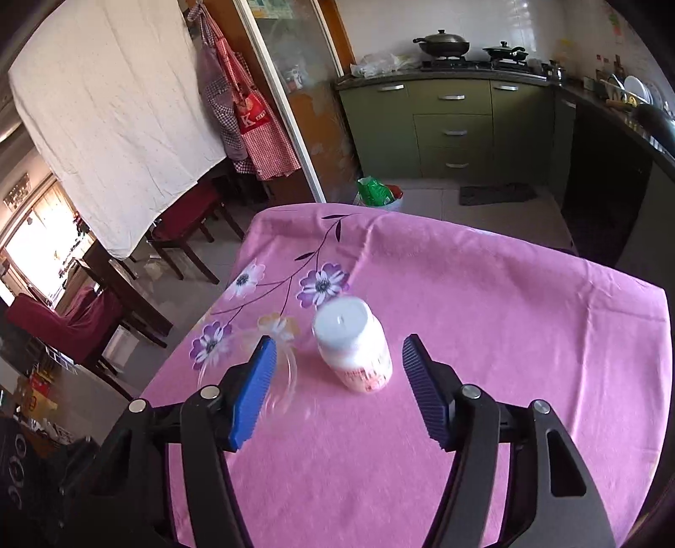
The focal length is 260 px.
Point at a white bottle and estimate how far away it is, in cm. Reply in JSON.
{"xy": [354, 350], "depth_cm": 15.4}
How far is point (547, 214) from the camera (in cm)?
112.9
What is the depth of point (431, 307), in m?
0.240
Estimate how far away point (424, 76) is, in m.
1.028
